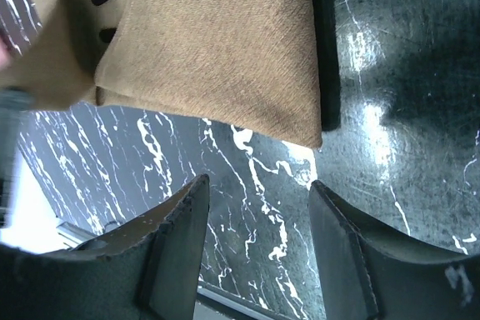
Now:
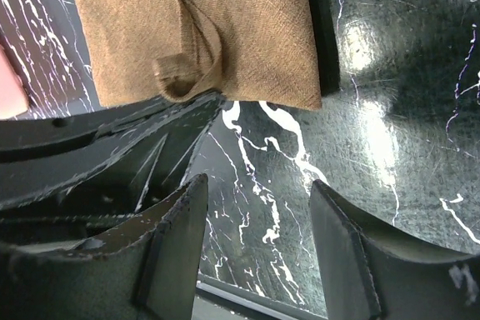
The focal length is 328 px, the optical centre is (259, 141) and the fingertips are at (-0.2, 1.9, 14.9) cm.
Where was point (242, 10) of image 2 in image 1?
[247, 48]
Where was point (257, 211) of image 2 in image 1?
[265, 229]
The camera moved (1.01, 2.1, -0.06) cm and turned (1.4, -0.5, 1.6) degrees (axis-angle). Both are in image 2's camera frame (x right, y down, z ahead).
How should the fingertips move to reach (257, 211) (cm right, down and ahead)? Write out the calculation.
Same point in image 1: (265, 229)
Lens distortion: small
Without the rotation = (265, 229) rotated by (-1.4, 0.5, -1.6) degrees = (270, 237)
Shift in y = 237 - 211 = 26 px
Pixels from centre = 237 - 141 = 96 px
Depth = (focal length * move down - pixels from centre * move ahead) / shift = (328 * 2.1 - 96 * (-0.06)) / 26 = (688.8 - (-5.76)) / 26 = 694.56 / 26 = 26.7 cm
Right of the camera = (x - centre x) * depth / focal length = (257 - 259) * 26.7 / 328 = -0.2 cm
Down from the camera = (y - centre y) * depth / focal length = (211 - 141) * 26.7 / 328 = 5.7 cm
Offset = (right, down, depth) - fingertips = (-0.2, 5.7, 26.7) - (-0.2, 1.9, 14.9) = (0.0, 3.8, 11.8) cm
Between the fingers? no
